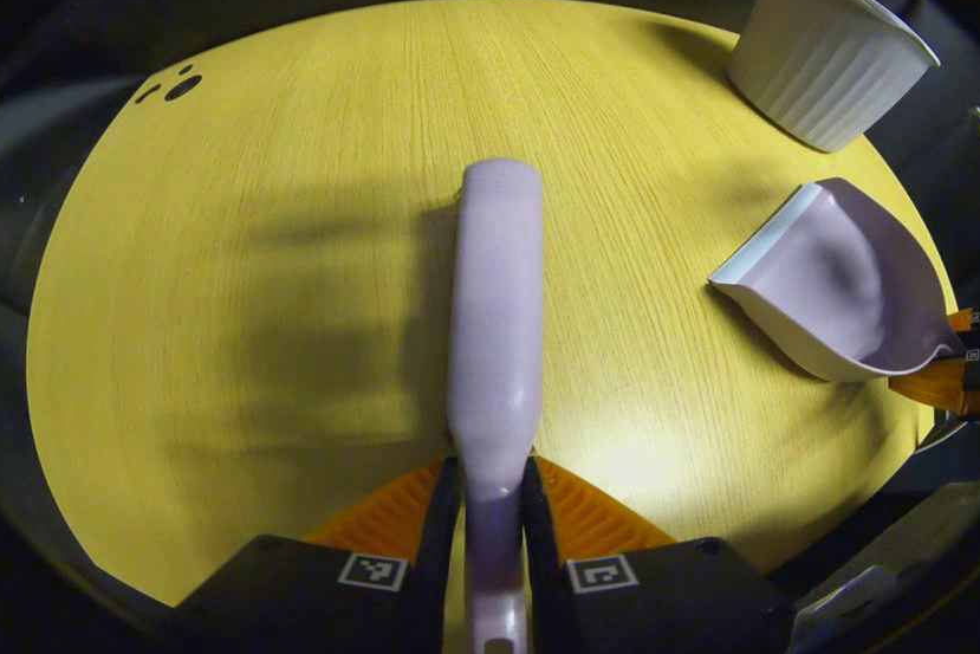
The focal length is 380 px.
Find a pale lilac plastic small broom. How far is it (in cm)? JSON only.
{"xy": [495, 335], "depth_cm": 11.1}
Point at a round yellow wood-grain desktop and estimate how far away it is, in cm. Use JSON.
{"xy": [261, 335], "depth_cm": 17.5}
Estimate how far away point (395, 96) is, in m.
0.240
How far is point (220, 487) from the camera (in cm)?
14.7
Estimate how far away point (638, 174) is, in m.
0.224
